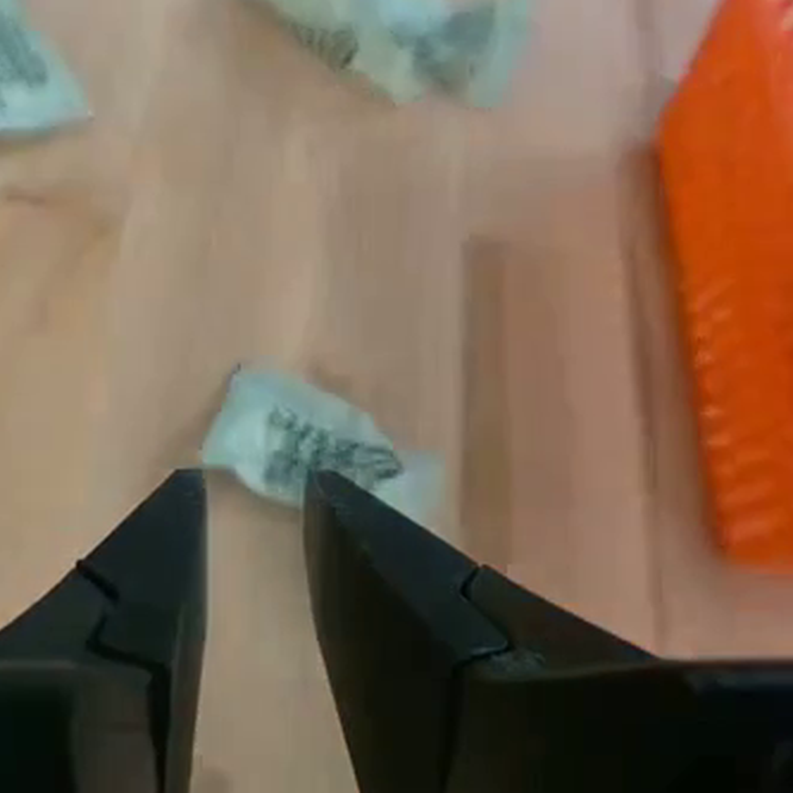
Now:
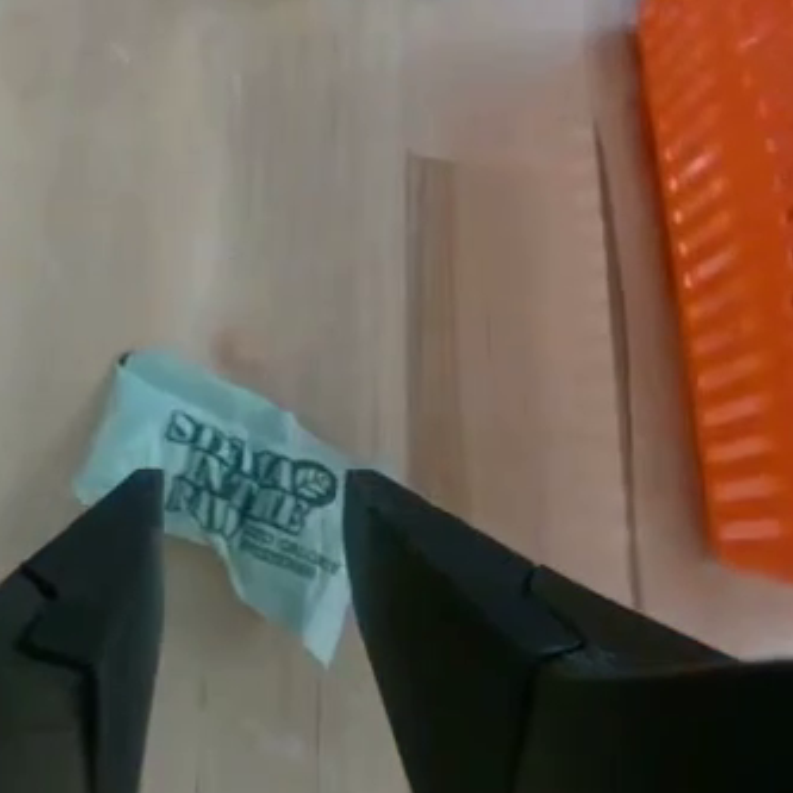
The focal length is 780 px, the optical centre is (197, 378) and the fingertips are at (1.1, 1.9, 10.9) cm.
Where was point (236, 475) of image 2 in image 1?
[322, 454]
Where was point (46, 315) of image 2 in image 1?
[180, 335]
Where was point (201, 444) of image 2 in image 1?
[296, 429]
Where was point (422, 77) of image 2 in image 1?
[480, 180]
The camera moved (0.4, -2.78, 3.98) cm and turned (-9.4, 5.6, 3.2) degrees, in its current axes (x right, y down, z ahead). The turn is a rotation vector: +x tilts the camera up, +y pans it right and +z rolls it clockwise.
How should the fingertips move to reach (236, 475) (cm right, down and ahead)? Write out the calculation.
In image 1: (322, 454)
Lens distortion: small
Without the rotation = (322, 454) rotated by (9.4, -5.6, -3.2) degrees = (245, 321)
Disparity in y = 321 - 475 = -154 px
Pixels from centre = 321 - 378 = -57 px
Depth = (focal length * move down - pixels from centre * move ahead) / disparity = (780 * (-2.78) - (-57) * 3.98) / (-154) = (-2168.4 - (-226.86)) / (-154) = -1941.54 / (-154) = 12.6 cm
Right of the camera = (x - centre x) * depth / focal length = (236 - 197) * 12.6 / 780 = 0.6 cm
Down from the camera = (y - centre y) * depth / focal length = (475 - 378) * 12.6 / 780 = 1.6 cm
Offset = (right, down, depth) - fingertips = (0.6, 1.6, 12.6) - (1.1, 1.9, 10.9) = (-0.5, -0.3, 1.7) cm
Would closing now pinch that exact spot? no
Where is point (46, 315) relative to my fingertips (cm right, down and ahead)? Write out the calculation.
In image 1: (180, 335)
Lens distortion: small
Without the rotation = (180, 335) rotated by (9.4, -5.6, -3.2) degrees = (96, 207)
Disparity in y = 207 - 315 = -108 px
Pixels from centre = 207 - 378 = -171 px
Depth = (focal length * move down - pixels from centre * move ahead) / disparity = (780 * (-2.78) - (-171) * 3.98) / (-108) = (-2168.4 - (-680.58)) / (-108) = -1487.82 / (-108) = 13.8 cm
Right of the camera = (x - centre x) * depth / focal length = (46 - 197) * 13.8 / 780 = -2.7 cm
Down from the camera = (y - centre y) * depth / focal length = (315 - 378) * 13.8 / 780 = -1.1 cm
Offset = (right, down, depth) - fingertips = (-2.7, -1.1, 13.8) - (1.1, 1.9, 10.9) = (-3.8, -3.0, 2.9) cm
Would closing now pinch that exact spot? no
